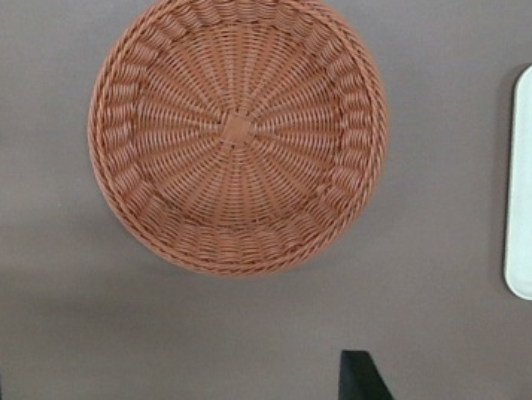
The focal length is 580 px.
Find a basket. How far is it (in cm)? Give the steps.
Location: (237, 127)
Edges: (132, 232), (343, 21)
Size in the image = √((343 − 132)² + (232 − 21)²) = 298 px
Real size ≈ 29.0 cm
Depth = focal length × real size ÷ size in the image = 580 × 29.0 ÷ 298 = 56.4 cm
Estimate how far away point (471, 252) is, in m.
0.646
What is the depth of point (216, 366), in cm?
66.5
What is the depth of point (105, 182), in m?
0.575
